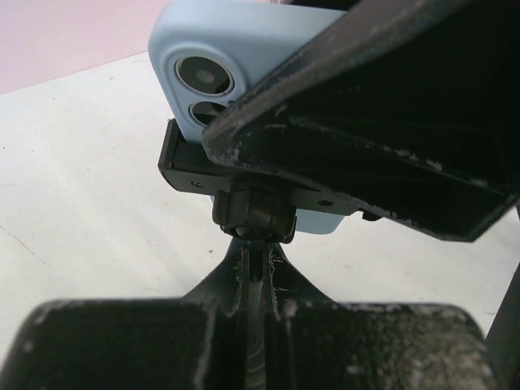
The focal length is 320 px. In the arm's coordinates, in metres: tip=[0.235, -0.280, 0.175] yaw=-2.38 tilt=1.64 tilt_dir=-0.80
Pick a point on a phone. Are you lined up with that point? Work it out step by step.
Phone: pixel (212, 48)
Going straight down, the gripper lands at: (246, 353)
Error right in the picture ~ -0.016 m
Error up in the picture ~ -0.012 m, after correcting for the viewing angle (in raw pixels, the point is above the landing spot)
Picture right, in the arm's axes = (cos(yaw), sin(yaw)) = (cos(-2.38), sin(-2.38)) = (-0.724, -0.690)
Picture up, in the arm's axes = (-sin(yaw), cos(yaw)) = (0.690, -0.724)
Move = error right * picture right + error up * picture up = -0.016 * (-0.724, -0.690) + (-0.012) * (0.690, -0.724) = (0.003, 0.020) m
New position = tip + move = (0.235, -0.280) + (0.003, 0.020) = (0.238, -0.260) m
Length of the move = sqrt(0.003**2 + 0.020**2) = 0.02022 m
Lined up (within 0.02 m)? 0.02022 >= 0.02, so no
